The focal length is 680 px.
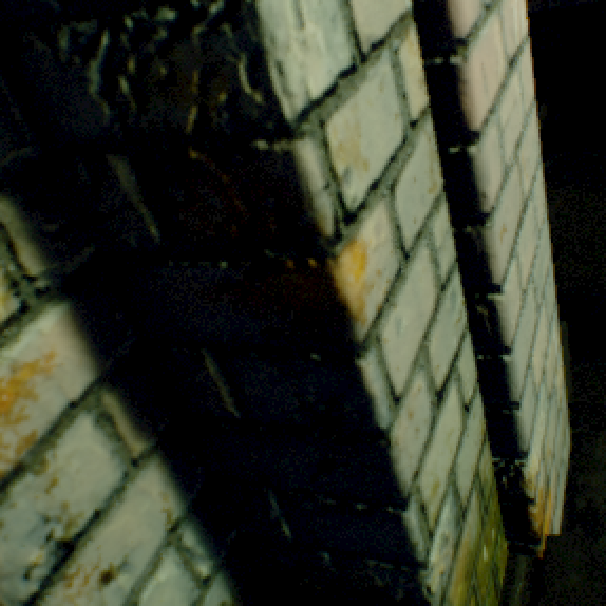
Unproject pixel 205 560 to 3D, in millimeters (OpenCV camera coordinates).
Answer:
(-96, 265, 728)

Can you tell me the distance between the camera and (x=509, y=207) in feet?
2.62

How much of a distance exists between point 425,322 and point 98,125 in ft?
1.14

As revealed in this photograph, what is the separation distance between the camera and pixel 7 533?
20.3 inches

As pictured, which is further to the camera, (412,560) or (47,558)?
(412,560)

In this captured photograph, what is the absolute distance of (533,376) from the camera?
3.11 ft

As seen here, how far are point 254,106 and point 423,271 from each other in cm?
28

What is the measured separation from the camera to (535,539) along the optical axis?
1008 millimetres

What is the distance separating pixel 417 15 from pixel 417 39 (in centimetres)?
2

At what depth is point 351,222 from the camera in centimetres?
50

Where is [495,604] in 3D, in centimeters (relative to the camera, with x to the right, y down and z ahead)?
(28, 43, 97)

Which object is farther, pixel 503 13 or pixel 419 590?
pixel 503 13

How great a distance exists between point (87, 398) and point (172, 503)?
0.53 feet

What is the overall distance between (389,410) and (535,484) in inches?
19.6

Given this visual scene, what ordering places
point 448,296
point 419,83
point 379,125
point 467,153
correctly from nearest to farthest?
1. point 379,125
2. point 419,83
3. point 467,153
4. point 448,296

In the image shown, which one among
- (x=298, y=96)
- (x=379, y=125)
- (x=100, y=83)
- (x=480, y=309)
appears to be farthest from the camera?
(x=480, y=309)

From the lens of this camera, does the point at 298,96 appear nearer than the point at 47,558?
Yes

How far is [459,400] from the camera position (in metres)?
0.78

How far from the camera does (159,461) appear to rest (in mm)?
658

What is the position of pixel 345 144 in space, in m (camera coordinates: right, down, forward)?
(0.03, -0.12, 0.49)

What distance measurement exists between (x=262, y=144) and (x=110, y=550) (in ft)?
1.24

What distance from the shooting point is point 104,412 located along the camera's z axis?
594 mm

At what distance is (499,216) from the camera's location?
2.45 feet
